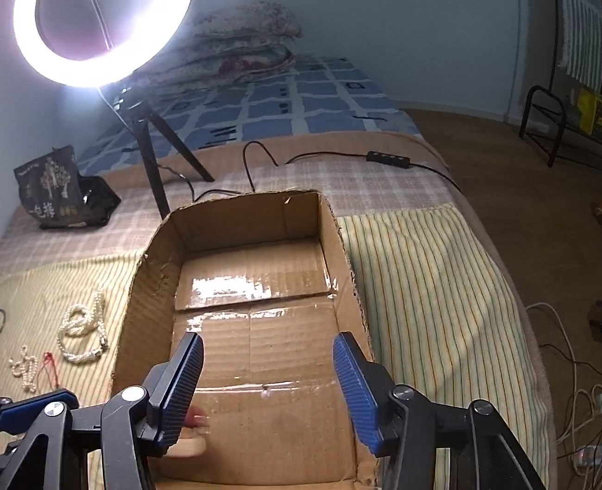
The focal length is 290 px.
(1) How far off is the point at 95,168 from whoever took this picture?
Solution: Maybe 58.9 centimetres.
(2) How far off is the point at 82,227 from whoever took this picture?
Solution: Maybe 38.5 centimetres.
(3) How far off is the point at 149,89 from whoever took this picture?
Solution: Maybe 88.5 centimetres.
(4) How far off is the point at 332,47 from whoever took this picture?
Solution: Maybe 123.0 centimetres.
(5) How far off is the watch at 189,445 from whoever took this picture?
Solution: Maybe 15.6 centimetres.
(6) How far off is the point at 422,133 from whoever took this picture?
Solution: Maybe 124.8 centimetres.
